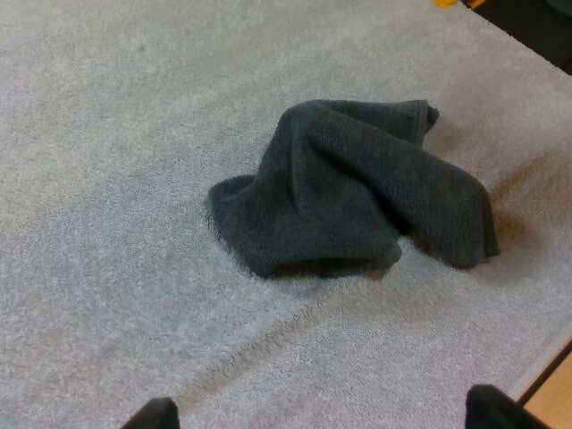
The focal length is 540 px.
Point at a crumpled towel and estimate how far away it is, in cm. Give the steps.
Position in the image: (349, 188)
Endpoints: (209, 196), (475, 178)
Size in the image = √((475 − 209)² + (196 − 178)²) = 267 px
Real size ≈ 21.5 cm
Depth = focal length × real size / size in the image = 540 × 21.5 / 267 = 43.5 cm
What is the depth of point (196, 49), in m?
0.55
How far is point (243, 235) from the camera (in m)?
0.43
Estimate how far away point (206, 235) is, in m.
0.43
